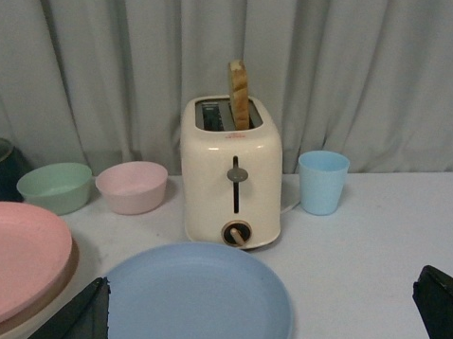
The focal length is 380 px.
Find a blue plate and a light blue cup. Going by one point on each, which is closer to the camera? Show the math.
Blue plate: at (191, 318), depth ≈ 41.8 cm
Light blue cup: at (324, 182), depth ≈ 56.0 cm
Depths: 41.8 < 56.0
Closer: blue plate
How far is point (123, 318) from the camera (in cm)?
42.0
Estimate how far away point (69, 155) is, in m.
0.69
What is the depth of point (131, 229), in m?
0.58
